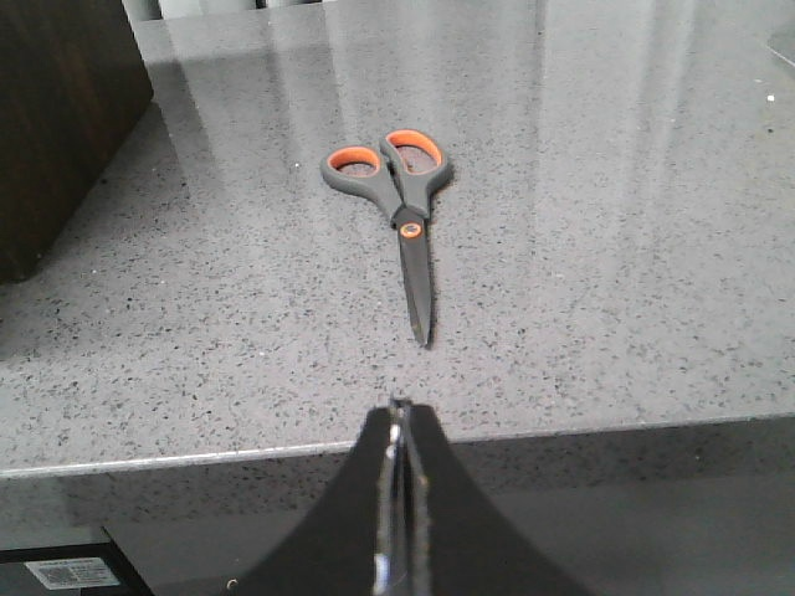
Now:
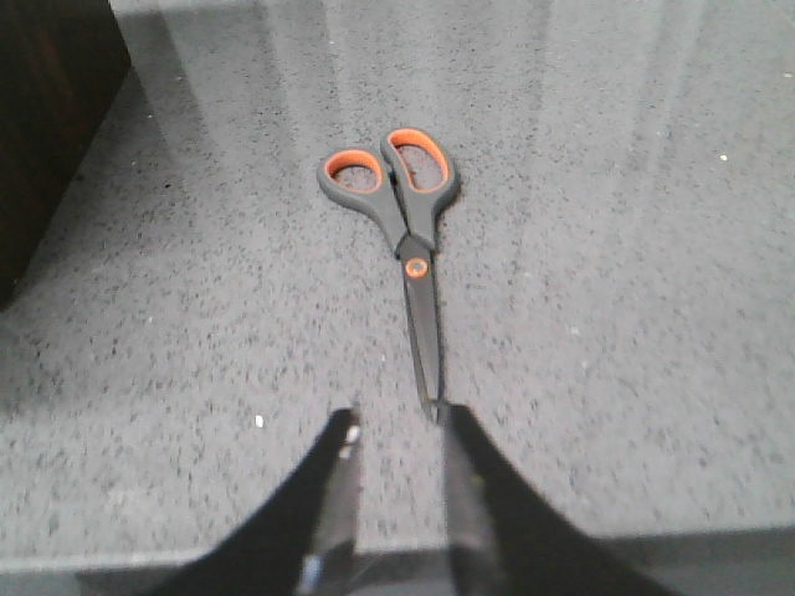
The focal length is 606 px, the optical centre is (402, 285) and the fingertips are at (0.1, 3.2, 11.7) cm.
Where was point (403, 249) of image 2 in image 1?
[399, 218]
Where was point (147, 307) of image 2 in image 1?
[160, 273]
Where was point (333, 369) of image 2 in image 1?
[332, 312]
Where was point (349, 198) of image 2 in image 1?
[349, 182]
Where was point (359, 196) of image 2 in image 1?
[358, 180]
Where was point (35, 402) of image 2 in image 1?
[52, 347]
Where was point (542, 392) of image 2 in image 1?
[529, 323]
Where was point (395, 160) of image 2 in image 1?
[392, 153]
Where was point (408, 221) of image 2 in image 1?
[403, 197]
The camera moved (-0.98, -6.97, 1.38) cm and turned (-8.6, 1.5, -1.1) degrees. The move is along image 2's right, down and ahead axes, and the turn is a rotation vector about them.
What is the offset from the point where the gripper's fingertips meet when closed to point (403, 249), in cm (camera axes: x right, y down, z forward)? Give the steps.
Match in image 1: (399, 218)
Lens distortion: small
With the camera's turn undone = (399, 218) rotated by (8.6, -1.5, 1.1) degrees = (385, 123)
Shift in y = 123 - 249 = -126 px
Pixels from centre = 123 - 285 = -162 px
Depth = (focal length * move down - pixels from centre * move ahead) / shift = (606 * (-6.97) - (-162) * 1.38) / (-126) = (-4223.82 - (-223.56)) / (-126) = -4000.26 / (-126) = 31.7 cm
Right of the camera = (x - centre x) * depth / focal length = (403 - 402) * 31.7 / 606 = 0.1 cm
Down from the camera = (y - centre y) * depth / focal length = (249 - 285) * 31.7 / 606 = -1.9 cm
Offset = (right, down, depth) - fingertips = (0.1, -1.9, 31.7) - (0.1, 3.2, 11.7) = (0.0, -5.1, 20.0) cm
Is that point where the fingertips would close? no
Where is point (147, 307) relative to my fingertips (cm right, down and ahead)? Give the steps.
Match in image 1: (160, 273)
Lens distortion: small
With the camera's turn undone = (160, 273) rotated by (8.6, -1.5, 1.1) degrees = (139, 175)
Shift in y = 175 - 307 = -132 px
Pixels from centre = 175 - 285 = -110 px
Depth = (focal length * move down - pixels from centre * move ahead) / shift = (606 * (-6.97) - (-110) * 1.38) / (-132) = (-4223.82 - (-151.8)) / (-132) = -4072.02 / (-132) = 30.8 cm
Right of the camera = (x - centre x) * depth / focal length = (147 - 402) * 30.8 / 606 = -13.0 cm
Down from the camera = (y - centre y) * depth / focal length = (307 - 285) * 30.8 / 606 = 1.1 cm
Offset = (right, down, depth) - fingertips = (-13.0, 1.1, 30.8) - (0.1, 3.2, 11.7) = (-13.1, -2.1, 19.1) cm
Is that point where the fingertips would close? no
